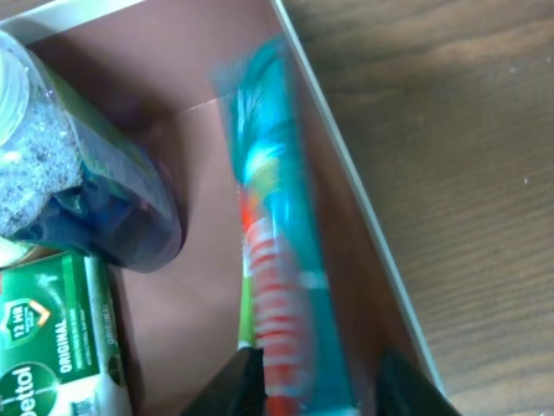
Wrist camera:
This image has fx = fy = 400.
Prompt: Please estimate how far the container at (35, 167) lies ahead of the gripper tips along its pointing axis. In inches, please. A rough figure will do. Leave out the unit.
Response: 2

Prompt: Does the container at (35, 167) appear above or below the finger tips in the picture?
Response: Above.

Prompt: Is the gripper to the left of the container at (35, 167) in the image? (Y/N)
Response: N.

